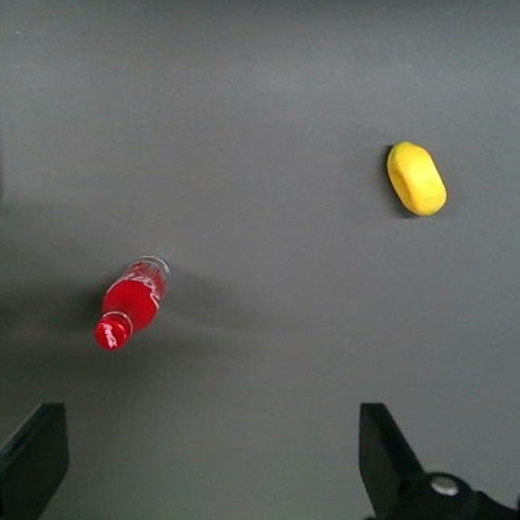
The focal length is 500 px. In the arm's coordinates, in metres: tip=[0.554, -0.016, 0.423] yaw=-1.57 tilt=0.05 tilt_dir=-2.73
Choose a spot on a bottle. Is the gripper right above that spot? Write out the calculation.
Bottle: pixel (128, 303)
Where the gripper would land: (225, 224)
Gap right in the picture ≈ -0.088 m
Gap up in the picture ≈ -0.051 m
Picture right, in the arm's axes = (cos(yaw), sin(yaw)) = (cos(-1.57), sin(-1.57)) = (0.001, -1.000)
Picture up, in the arm's axes = (-sin(yaw), cos(yaw)) = (1.000, 0.001)
Move = gap right × picture right + gap up × picture up = -0.088 × (0.001, -1.000) + (-0.051) × (1.000, 0.001) = (-0.051, 0.088) m
Target = tip + move = (0.554, -0.016) + (-0.051, 0.088) = (0.503, 0.072) m
Distance to move = √((-0.051)² + 0.088²) = 0.102 m
Lined up (within 0.02 m)? 0.102 ≥ 0.02, so no
